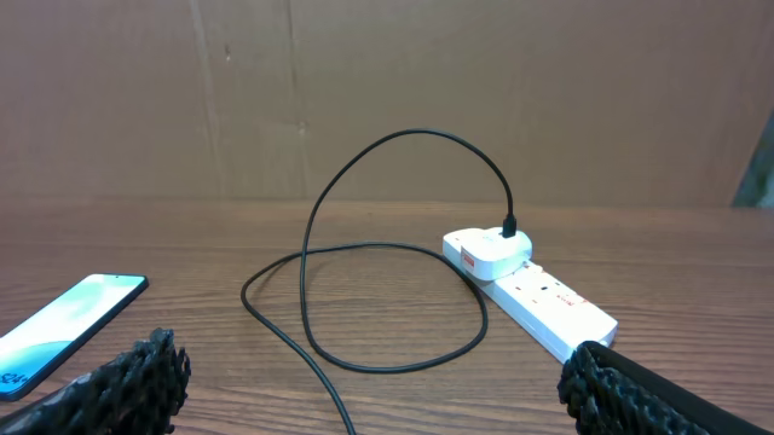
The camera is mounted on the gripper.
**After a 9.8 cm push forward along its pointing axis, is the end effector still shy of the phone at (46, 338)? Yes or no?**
Yes

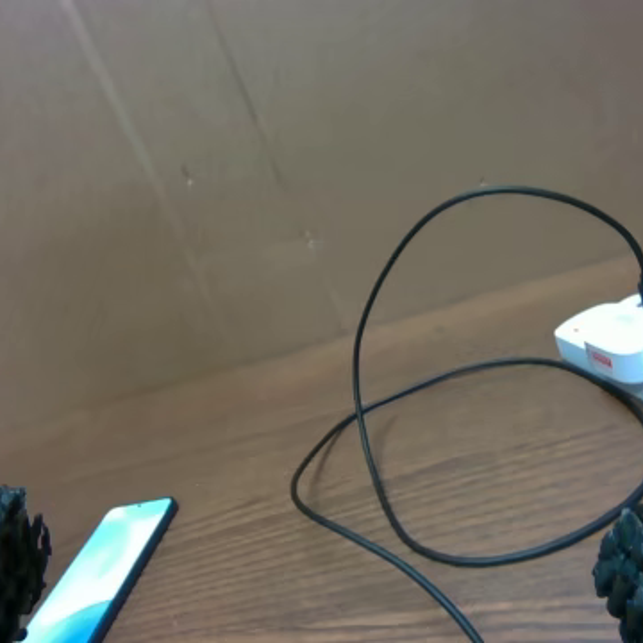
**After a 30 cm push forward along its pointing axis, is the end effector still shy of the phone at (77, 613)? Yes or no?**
No

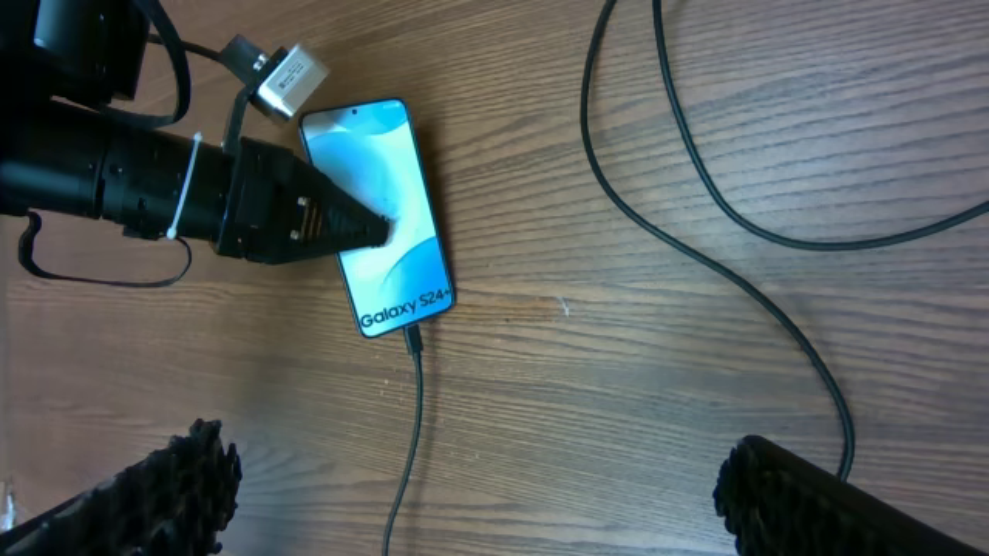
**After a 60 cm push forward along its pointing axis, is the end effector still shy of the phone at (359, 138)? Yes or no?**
No

